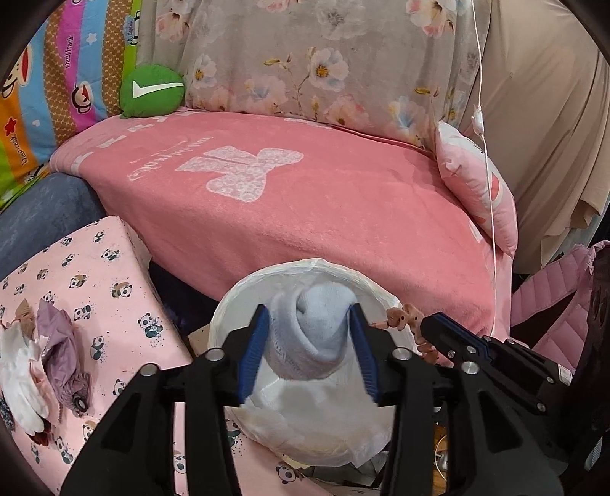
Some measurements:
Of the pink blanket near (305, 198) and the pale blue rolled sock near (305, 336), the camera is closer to the pale blue rolled sock.
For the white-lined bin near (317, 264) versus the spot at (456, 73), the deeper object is the spot at (456, 73).
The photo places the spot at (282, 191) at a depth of 16.1 in.
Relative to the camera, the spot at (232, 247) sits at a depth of 14.6 in.
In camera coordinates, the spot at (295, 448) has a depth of 5.9 in.
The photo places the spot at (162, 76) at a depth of 28.6 in.
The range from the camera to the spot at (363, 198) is 17.4 in.
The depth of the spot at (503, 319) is 20.0 in.
